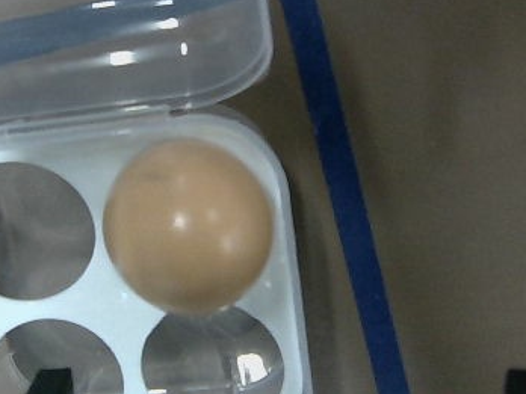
Query: Jaw opening for the brown egg? Answer in a sentence.
Result: Width-wise, the brown egg comes in at 42 mm.
